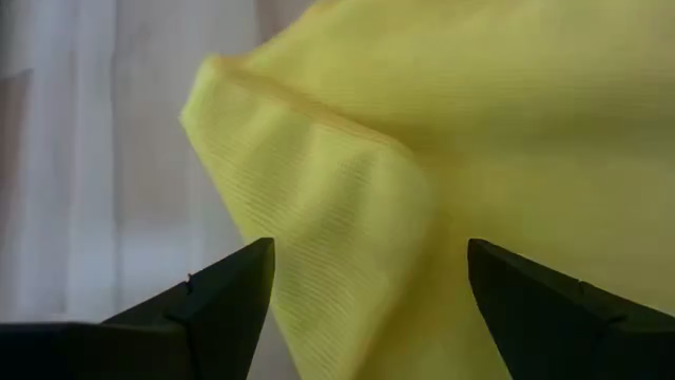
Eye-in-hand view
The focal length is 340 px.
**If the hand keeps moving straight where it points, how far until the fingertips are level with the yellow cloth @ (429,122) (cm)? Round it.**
3 cm or so.

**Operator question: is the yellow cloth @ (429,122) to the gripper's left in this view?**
no

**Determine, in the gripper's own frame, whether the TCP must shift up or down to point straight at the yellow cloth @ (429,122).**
It's up in the gripper's frame.

